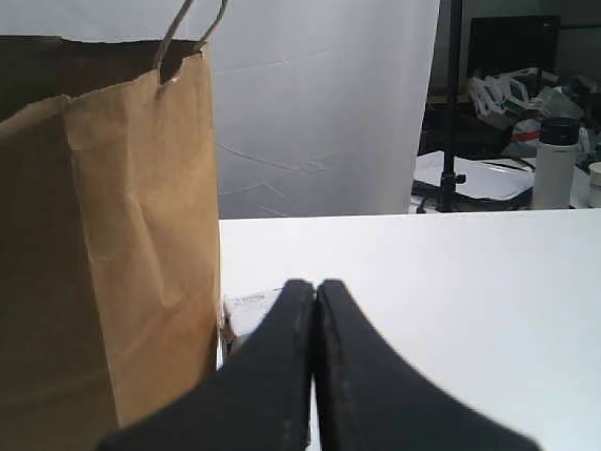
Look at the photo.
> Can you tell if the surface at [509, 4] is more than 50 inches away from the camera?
yes
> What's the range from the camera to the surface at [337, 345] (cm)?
around 8.6 centimeters
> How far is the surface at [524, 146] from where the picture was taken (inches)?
around 92.6 inches
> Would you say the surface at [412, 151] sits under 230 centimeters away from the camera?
yes
